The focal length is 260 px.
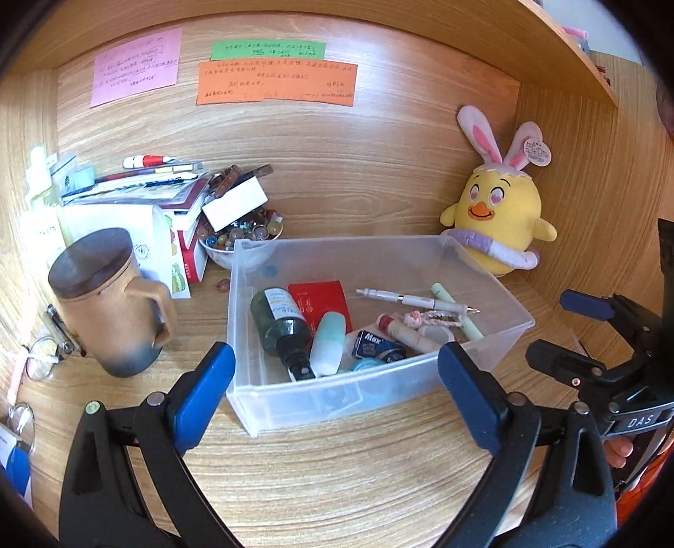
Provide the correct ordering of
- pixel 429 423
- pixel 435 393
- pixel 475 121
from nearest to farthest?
pixel 429 423 < pixel 435 393 < pixel 475 121

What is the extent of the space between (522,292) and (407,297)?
0.243 metres

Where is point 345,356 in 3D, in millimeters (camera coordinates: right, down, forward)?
(7, 71, 214)

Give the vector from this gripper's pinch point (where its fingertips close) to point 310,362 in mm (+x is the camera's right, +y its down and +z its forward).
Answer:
(-19, 31, 52)

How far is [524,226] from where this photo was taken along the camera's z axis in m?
0.296

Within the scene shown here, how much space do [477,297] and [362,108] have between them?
28.7cm

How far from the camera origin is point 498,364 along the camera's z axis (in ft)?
0.774

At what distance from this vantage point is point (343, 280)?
11.70 inches

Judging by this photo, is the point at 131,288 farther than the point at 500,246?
No

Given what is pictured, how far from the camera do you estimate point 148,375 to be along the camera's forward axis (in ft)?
0.598

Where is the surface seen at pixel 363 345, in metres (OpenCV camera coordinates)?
(0.024, 0.064, 0.221)

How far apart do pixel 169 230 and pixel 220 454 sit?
216mm

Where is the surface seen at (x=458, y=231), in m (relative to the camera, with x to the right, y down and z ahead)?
(0.178, -0.061, 0.349)

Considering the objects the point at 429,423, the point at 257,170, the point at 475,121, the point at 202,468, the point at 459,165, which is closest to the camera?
the point at 202,468

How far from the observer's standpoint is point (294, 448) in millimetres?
160

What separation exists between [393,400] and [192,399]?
16.6cm

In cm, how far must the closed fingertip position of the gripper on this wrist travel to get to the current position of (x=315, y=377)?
6.4

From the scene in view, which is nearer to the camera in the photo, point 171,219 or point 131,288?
point 131,288

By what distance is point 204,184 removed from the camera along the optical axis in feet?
0.887

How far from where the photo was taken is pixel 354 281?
0.995ft

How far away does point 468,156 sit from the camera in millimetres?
381

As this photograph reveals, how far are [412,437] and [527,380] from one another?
0.161 metres

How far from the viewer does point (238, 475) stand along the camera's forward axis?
0.438ft

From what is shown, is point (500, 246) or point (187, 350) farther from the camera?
point (500, 246)

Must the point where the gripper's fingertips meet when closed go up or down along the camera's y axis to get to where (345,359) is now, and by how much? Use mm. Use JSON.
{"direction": "down", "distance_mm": 38}

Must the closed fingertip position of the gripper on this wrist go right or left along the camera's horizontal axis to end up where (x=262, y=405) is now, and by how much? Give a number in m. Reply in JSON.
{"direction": "left", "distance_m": 0.043}

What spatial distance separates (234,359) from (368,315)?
194 millimetres
